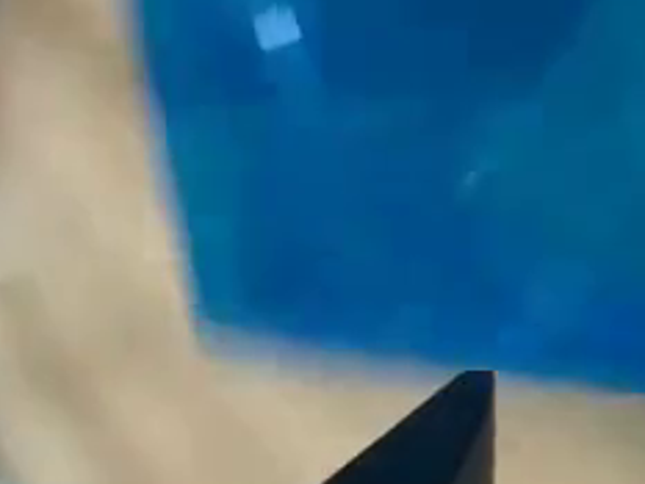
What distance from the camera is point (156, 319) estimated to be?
0.218 meters

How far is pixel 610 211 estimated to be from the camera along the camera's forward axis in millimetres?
112

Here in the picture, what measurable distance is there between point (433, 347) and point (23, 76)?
149mm

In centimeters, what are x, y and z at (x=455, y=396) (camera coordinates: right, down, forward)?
(1.4, 1.7, 9.5)

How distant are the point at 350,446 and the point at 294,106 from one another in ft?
0.205

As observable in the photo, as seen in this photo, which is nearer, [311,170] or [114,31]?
[311,170]

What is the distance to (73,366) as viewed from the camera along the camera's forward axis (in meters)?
0.263

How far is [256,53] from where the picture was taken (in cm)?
15.4

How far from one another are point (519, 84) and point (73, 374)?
0.589 feet

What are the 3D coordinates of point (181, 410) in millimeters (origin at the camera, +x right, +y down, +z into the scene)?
(-31, 39, 218)

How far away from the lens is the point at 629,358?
4.40 inches

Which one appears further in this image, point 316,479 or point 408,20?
point 316,479

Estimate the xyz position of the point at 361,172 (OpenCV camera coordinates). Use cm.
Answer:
(0.7, -1.1, 14.3)

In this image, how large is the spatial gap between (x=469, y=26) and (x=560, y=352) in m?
0.047

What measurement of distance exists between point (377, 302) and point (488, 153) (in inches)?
1.25

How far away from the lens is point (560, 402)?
0.123m

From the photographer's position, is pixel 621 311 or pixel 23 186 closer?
pixel 621 311

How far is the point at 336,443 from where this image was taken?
17.1 cm

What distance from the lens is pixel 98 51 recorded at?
0.210m

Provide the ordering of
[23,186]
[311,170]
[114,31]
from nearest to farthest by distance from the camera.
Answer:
1. [311,170]
2. [114,31]
3. [23,186]

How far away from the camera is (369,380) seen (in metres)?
0.159

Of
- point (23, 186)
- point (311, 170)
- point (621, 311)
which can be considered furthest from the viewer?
point (23, 186)
